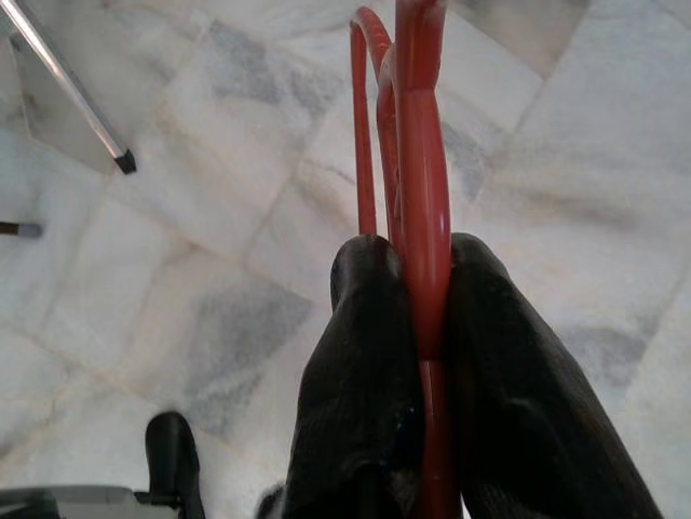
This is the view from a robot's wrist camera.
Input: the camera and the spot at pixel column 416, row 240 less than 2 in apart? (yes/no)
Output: No
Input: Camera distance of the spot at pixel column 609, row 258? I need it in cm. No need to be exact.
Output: 68 cm
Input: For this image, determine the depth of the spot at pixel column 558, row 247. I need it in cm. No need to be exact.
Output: 69 cm
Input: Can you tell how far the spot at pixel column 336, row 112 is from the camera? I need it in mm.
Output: 736 mm
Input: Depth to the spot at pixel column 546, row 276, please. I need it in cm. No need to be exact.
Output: 68 cm
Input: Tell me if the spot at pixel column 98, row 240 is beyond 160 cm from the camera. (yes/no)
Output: No
